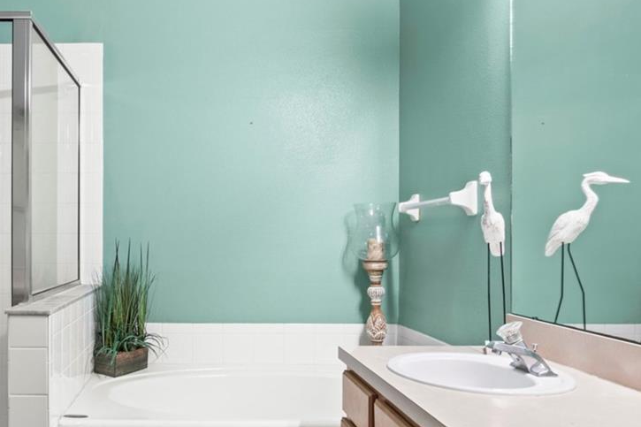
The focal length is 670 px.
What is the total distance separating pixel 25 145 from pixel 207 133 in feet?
3.35

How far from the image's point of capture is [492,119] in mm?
2307

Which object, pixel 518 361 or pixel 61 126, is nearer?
pixel 518 361

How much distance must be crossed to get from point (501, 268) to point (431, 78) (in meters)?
0.92

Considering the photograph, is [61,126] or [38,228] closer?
[38,228]

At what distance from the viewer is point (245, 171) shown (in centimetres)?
305

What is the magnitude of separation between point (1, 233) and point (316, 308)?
1.49 meters

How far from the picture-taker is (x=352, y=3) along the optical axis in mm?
3135

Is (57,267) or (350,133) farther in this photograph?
(350,133)

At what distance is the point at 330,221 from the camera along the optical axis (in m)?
3.10

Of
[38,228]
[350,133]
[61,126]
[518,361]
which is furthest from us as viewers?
[350,133]

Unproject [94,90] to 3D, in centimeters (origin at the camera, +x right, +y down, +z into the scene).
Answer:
(-103, -56, 292)

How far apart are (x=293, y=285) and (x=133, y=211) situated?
2.63 feet

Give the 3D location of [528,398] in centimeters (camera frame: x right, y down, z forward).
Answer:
(40, 37, 145)

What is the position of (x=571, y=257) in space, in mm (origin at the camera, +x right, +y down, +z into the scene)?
(608, 114, 1832)

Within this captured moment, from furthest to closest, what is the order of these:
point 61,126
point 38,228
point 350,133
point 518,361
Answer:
1. point 350,133
2. point 61,126
3. point 38,228
4. point 518,361

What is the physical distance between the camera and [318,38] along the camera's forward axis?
311cm

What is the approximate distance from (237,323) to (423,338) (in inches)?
31.6

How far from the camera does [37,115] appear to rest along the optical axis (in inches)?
88.3

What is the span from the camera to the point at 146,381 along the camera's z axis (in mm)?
2594

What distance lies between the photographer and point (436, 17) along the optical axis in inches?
109

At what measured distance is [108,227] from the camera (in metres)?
2.93

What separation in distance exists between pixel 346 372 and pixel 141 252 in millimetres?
1380
